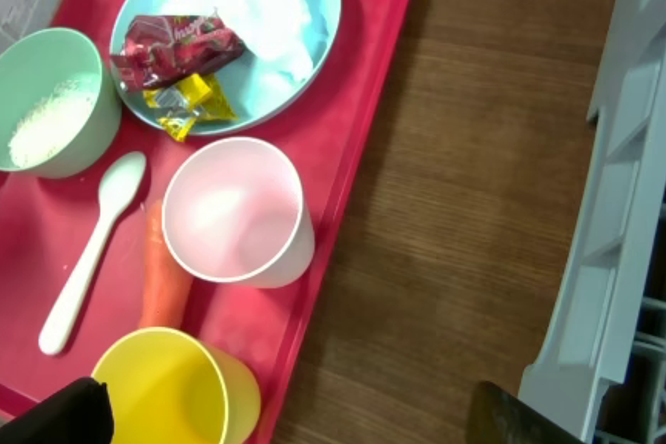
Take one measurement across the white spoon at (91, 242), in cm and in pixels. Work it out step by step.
Actual span ≈ 15.6 cm
Endpoints: (41, 351), (134, 152)
Span in the image = √((134 - 41)² + (351 - 152)²) = 220 px
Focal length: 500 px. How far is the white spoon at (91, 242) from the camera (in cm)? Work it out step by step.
Depth = focal length · actual span / span in the image = 500 · 15.6 / 220 = 35.5 cm
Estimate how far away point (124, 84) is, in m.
0.340
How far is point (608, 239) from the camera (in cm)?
22.1
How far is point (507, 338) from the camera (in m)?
0.279
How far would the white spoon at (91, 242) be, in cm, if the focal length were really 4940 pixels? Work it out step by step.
Depth = focal length · actual span / span in the image = 4940 · 15.6 / 220 = 350.3 cm
